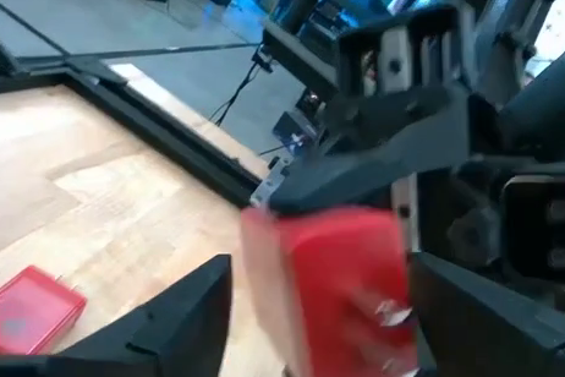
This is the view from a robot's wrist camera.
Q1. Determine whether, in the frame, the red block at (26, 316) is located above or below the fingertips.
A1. below

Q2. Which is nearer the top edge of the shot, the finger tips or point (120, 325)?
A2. the finger tips

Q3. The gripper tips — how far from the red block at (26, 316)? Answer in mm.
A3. 211 mm

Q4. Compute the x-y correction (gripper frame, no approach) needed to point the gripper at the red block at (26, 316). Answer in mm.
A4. 163 mm to the left; 90 mm down

